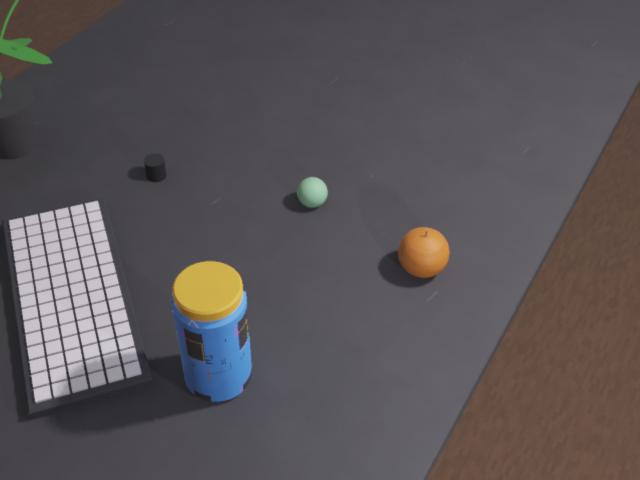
I'd like the distance from the camera to the ball @ 312,192. [mm] Just the number. Answer: 1067
I'd like the distance from the camera to the jar @ 212,330. [mm] Just the number. Answer: 792
I'd like the distance from the camera to the cylinder @ 155,167. [mm] Just the number. Answer: 1106
